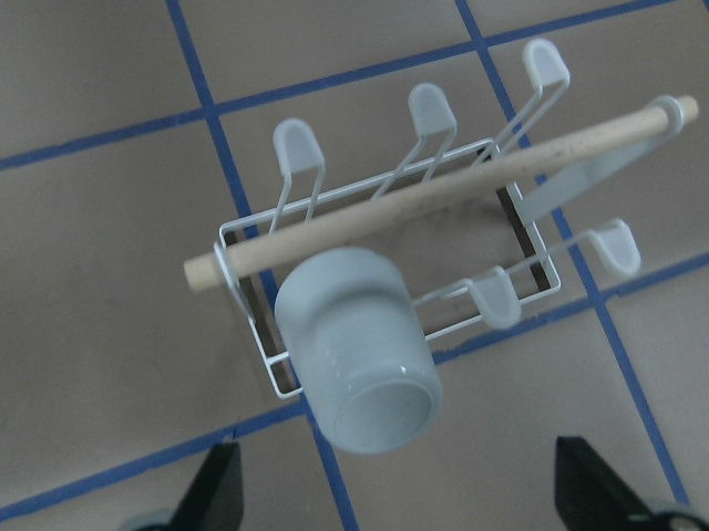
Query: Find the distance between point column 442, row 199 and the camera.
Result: 22.2 centimetres
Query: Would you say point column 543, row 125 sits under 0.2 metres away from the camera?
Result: no
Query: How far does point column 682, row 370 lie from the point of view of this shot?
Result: 40.0 centimetres
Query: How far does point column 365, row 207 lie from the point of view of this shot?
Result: 21.5 centimetres
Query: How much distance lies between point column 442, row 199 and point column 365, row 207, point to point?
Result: 3.4 centimetres
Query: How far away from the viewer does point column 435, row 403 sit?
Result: 22.6 centimetres
